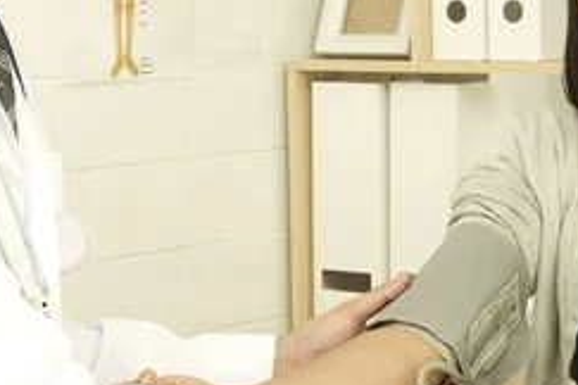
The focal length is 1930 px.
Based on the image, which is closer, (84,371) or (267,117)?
(84,371)

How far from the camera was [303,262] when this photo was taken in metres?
3.83

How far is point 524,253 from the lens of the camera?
2.34m

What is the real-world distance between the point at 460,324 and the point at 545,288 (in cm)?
35

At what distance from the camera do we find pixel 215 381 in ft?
6.47

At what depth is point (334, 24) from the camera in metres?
3.79

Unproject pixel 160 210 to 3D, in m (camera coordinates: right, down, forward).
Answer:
(-0.24, 0.03, 3.57)

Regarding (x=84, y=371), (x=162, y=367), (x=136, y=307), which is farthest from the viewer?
(x=136, y=307)

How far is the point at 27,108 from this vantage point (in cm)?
183

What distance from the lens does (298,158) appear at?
12.5 ft

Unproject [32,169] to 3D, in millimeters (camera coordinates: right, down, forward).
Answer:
(-227, -20, 1728)

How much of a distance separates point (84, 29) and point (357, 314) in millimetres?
1460

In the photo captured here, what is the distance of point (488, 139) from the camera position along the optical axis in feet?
12.2

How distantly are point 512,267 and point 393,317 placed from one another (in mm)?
289

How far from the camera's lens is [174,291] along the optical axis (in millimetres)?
3610

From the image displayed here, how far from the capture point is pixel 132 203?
3520mm

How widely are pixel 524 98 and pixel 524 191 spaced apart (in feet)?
5.29

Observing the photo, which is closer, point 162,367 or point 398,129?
point 162,367

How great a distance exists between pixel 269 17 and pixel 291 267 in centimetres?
50

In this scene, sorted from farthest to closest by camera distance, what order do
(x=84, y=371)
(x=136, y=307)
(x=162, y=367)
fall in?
(x=136, y=307) → (x=162, y=367) → (x=84, y=371)

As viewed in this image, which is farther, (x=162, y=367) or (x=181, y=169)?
(x=181, y=169)

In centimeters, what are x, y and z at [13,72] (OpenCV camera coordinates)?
(-26, -11, 182)

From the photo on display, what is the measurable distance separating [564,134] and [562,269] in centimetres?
18
